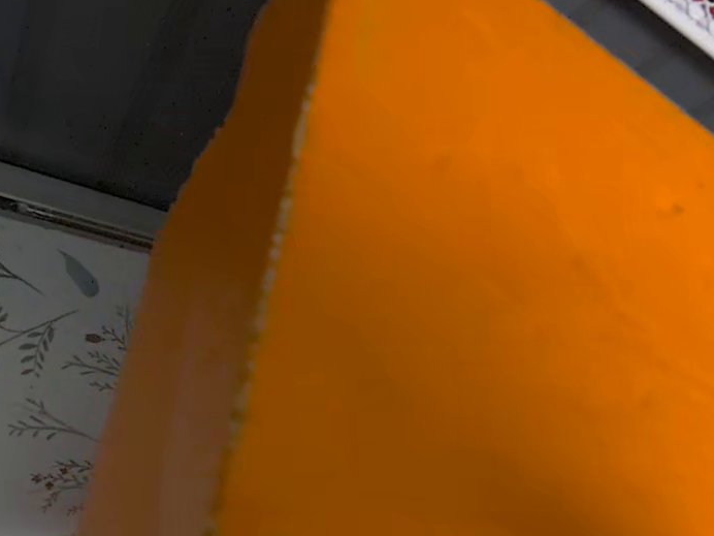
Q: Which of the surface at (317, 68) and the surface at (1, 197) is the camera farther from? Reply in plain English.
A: That's the surface at (1, 197).
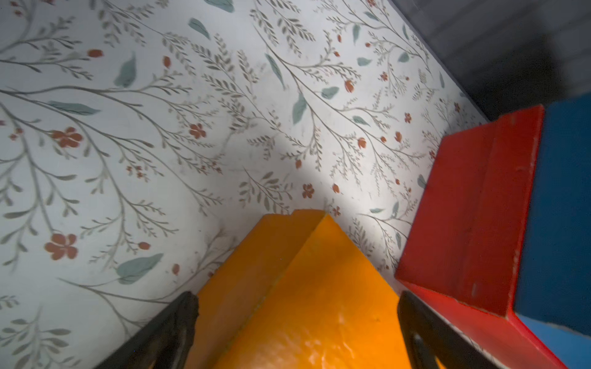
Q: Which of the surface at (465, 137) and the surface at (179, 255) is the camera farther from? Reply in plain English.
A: That's the surface at (465, 137).
